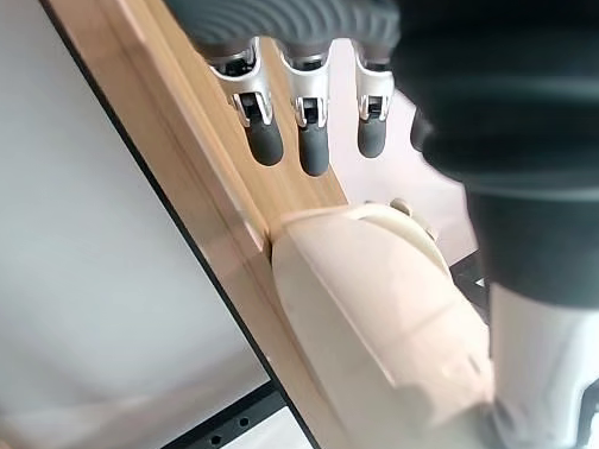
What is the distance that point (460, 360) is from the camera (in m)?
0.099

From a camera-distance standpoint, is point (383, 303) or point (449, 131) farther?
point (383, 303)

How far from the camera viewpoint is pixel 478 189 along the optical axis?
0.056 meters

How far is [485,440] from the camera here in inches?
3.45

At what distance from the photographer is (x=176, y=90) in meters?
0.106

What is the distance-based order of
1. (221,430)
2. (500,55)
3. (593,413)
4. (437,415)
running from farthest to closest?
(221,430) > (437,415) > (593,413) > (500,55)

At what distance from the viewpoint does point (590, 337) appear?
0.058 meters

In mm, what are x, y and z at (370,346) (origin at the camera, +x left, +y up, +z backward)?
(-21, -36, -104)

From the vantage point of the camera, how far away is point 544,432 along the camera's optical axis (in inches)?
2.87

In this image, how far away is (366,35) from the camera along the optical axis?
0.207 ft

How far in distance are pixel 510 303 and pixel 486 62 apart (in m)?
0.043

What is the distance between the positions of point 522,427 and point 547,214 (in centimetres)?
5.5

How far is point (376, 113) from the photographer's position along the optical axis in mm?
158

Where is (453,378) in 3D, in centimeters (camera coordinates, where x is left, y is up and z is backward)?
(-4.4, -4.4, -9.7)

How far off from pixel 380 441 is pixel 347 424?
1.4cm

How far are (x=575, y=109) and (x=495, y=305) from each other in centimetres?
4.0

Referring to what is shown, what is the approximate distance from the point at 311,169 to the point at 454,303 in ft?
0.388

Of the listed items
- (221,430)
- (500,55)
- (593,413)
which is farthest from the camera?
(221,430)

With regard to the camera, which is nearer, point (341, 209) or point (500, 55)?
point (500, 55)

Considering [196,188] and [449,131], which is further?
[196,188]

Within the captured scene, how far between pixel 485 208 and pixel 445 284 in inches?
2.55

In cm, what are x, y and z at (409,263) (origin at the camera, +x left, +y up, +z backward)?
(-3.7, -1.3, -11.6)

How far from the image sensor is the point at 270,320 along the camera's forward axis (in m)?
0.130
